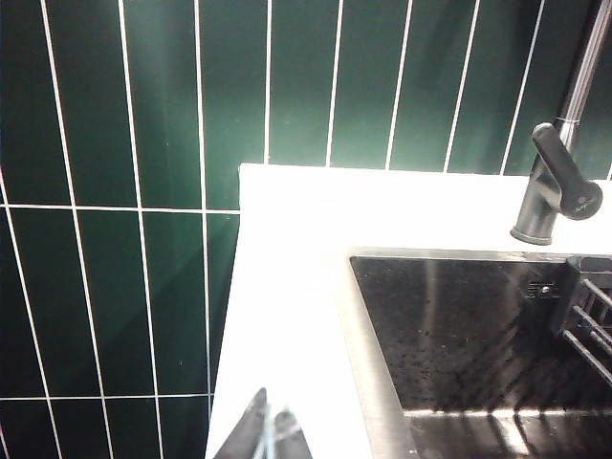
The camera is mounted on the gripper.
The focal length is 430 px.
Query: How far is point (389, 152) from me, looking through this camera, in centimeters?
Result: Point (389, 152) sits 54.7 centimeters from the camera.
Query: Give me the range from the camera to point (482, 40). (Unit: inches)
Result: Point (482, 40) appears at a camera distance of 19.8 inches.
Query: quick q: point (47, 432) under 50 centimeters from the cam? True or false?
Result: false
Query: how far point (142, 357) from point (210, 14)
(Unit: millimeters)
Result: The real-world distance between point (142, 357) and point (210, 14) is approximately 470 millimeters.
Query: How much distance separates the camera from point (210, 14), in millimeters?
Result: Along the camera's viewing axis, point (210, 14) is 469 millimeters out.
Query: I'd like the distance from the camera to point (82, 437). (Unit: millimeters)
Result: Point (82, 437) is at a depth of 687 millimeters.
